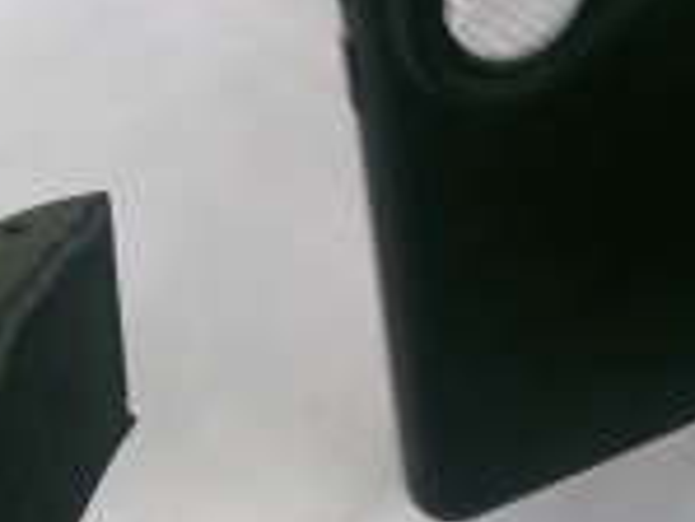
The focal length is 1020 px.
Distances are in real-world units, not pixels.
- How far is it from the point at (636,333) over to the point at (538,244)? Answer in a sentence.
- The point at (538,244) lies at a distance from the point at (636,333) of about 33 millimetres.
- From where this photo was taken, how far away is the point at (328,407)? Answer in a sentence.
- The point at (328,407) appears at a camera distance of 233 millimetres.
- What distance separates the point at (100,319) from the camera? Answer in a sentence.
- The range from the camera to the point at (100,319) is 98 millimetres.
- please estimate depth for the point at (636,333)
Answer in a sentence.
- The camera's distance to the point at (636,333) comes out to 161 millimetres.
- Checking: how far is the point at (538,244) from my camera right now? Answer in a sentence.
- Relative to the camera, the point at (538,244) sits at a depth of 139 millimetres.
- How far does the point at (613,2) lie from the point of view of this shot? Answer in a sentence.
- From where the picture was taken, the point at (613,2) is about 119 millimetres away.
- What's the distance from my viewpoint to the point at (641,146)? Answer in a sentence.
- The point at (641,146) appears at a camera distance of 136 millimetres.
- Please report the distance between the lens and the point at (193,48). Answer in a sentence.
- From the viewpoint of this photo, the point at (193,48) is 286 millimetres away.
